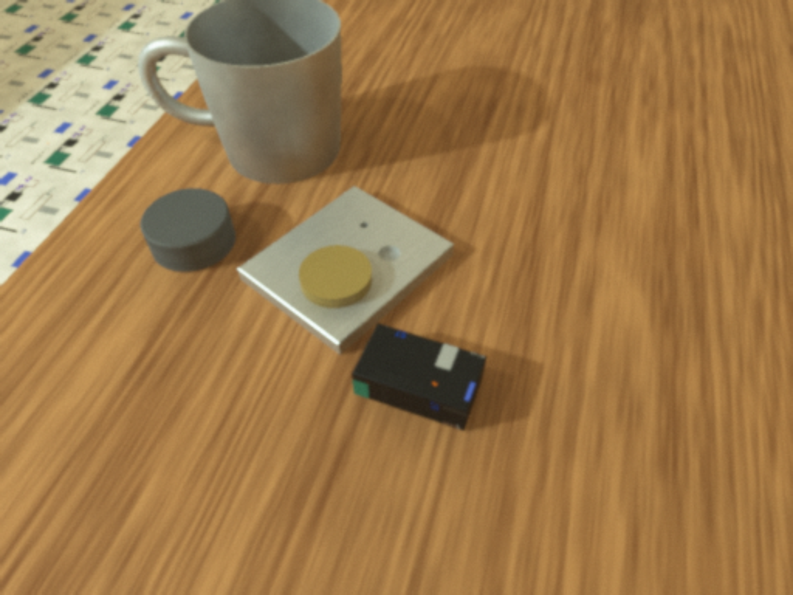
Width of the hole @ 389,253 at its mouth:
1 centimetre
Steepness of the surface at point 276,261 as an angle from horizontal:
0 deg
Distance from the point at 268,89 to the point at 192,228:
8 centimetres
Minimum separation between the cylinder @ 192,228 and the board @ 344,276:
2 centimetres
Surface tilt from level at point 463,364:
0 deg
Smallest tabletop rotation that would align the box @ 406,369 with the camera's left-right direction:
21 deg
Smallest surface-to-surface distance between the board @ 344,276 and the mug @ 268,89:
3 centimetres
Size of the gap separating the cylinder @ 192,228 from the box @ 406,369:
10 centimetres
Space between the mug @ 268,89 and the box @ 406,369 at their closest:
13 centimetres
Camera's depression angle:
50 deg
